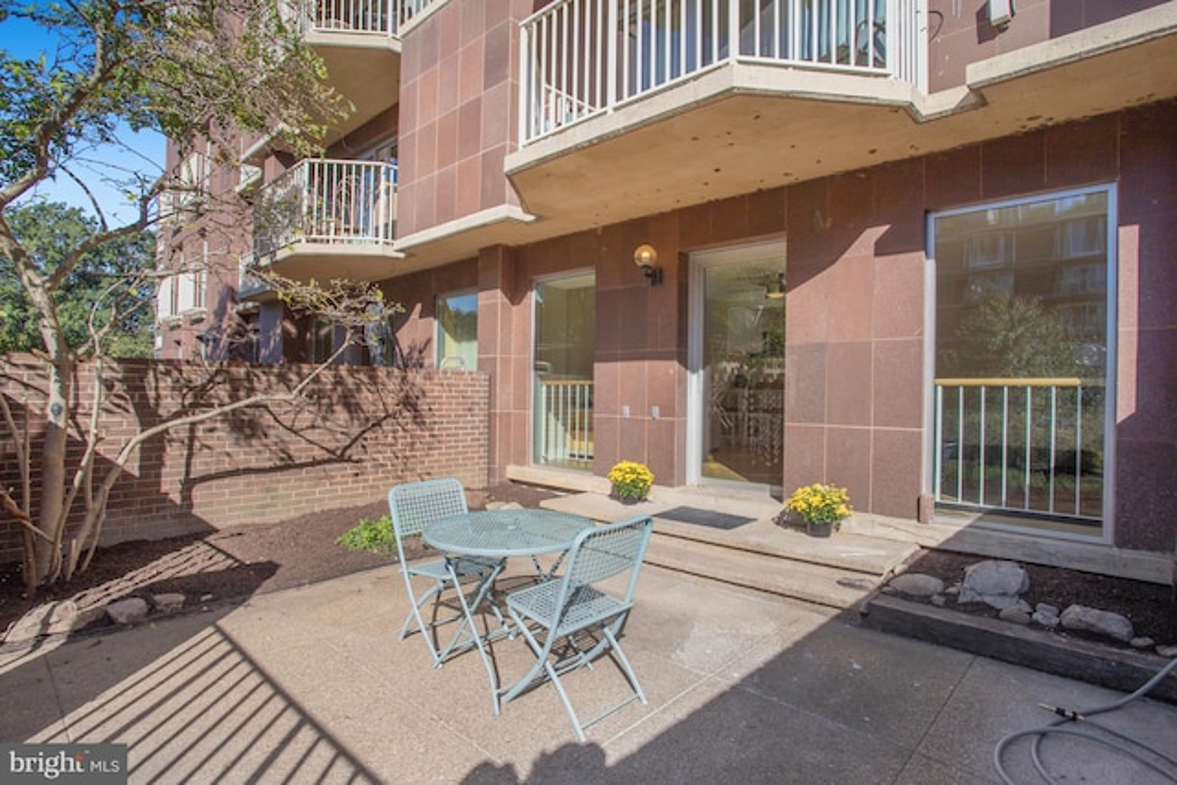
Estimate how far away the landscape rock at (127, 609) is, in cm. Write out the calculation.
Endpoints: (107, 616), (149, 607)
Real size ≈ 27.4 cm
Apparent size = √((149 - 107)² + (616 - 607)²) = 43 px
Focal length ≈ 600 px
Depth = focal length · real size / apparent size = 600 · 27.4 / 43 = 382.3 cm
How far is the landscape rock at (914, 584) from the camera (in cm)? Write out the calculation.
Endpoints: (888, 582), (944, 588)
Real size ≈ 38.0 cm
Apparent size = √((944 - 888)² + (588 - 582)²) = 56 px
Depth = focal length · real size / apparent size = 600 · 38.0 / 56 = 407.1 cm
